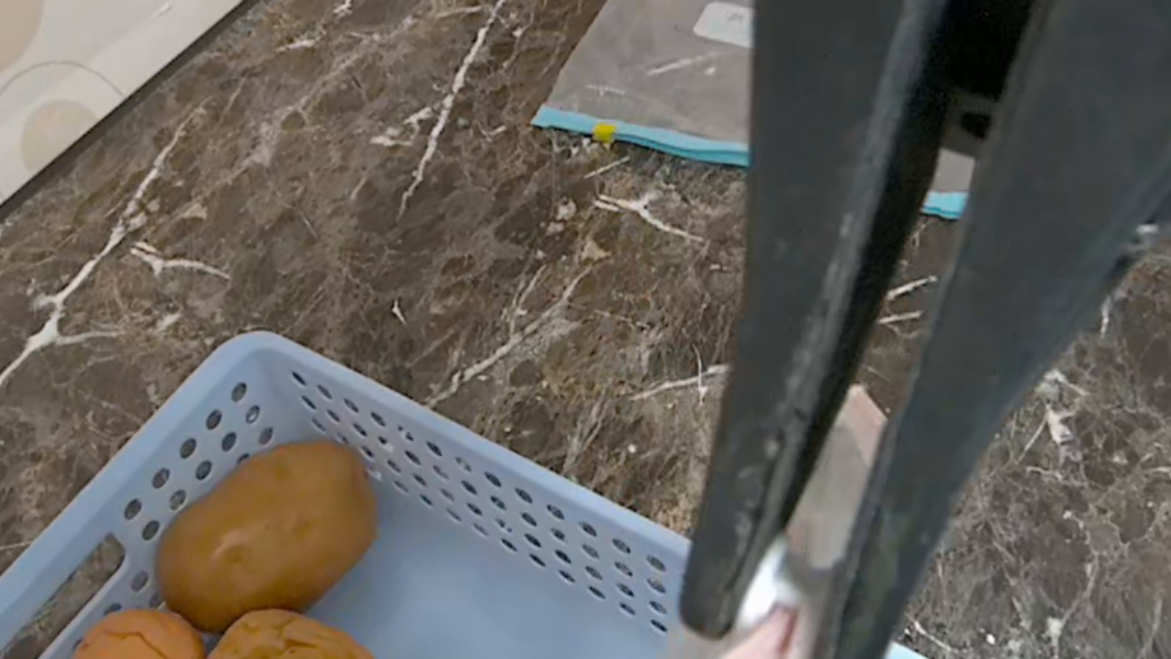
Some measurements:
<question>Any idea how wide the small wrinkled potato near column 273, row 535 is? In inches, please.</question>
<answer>2.3</answer>
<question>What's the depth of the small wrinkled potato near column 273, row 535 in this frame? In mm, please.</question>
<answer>407</answer>
